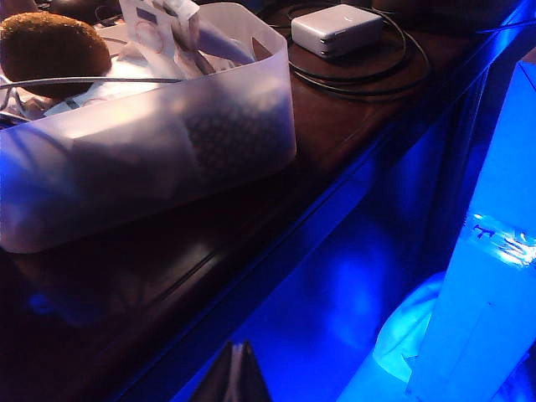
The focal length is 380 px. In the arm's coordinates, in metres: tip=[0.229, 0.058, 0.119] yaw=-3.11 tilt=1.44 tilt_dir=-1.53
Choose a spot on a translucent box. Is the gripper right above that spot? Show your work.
Translucent box: at (208, 126)
Going straight down, the gripper lands: below the image
Gap right in the image ~ -0.037 m
Gap up in the image ~ 0.164 m
Image right, in the arm's axes = (cos(yaw), sin(yaw)) = (cos(-3.11), sin(-3.11)) = (-1.000, -0.032)
Image up, in the arm's axes = (-sin(yaw), cos(yaw)) = (0.032, -1.000)
Move = gap right * image right + gap up * image up = -0.037 * (-1.000, -0.032) + 0.164 * (0.032, -1.000) = (0.042, -0.163) m
Goal = tip + move = (0.229, 0.058) + (0.042, -0.163) = (0.271, -0.105) m
Length of the move = sqrt(0.042**2 + (-0.163)**2) = 0.168 m
Lined up (within 0.02 m)? 0.168 >= 0.02, so no
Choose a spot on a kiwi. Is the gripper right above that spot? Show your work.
Kiwi: at (51, 48)
Going straight down, the gripper lands: below the image
Gap right in the image ~ -0.142 m
Gap up in the image ~ 0.211 m
Image right, in the arm's axes = (cos(yaw), sin(yaw)) = (cos(-3.11), sin(-3.11)) = (-1.000, -0.032)
Image up, in the arm's axes = (-sin(yaw), cos(yaw)) = (0.032, -1.000)
Move = gap right * image right + gap up * image up = -0.142 * (-1.000, -0.032) + 0.211 * (0.032, -1.000) = (0.149, -0.206) m
Goal = tip + move = (0.229, 0.058) + (0.149, -0.206) = (0.378, -0.148) m
Length of the move = sqrt(0.149**2 + (-0.206)**2) = 0.254 m
Lined up (within 0.02 m)? 0.254 >= 0.02, so no
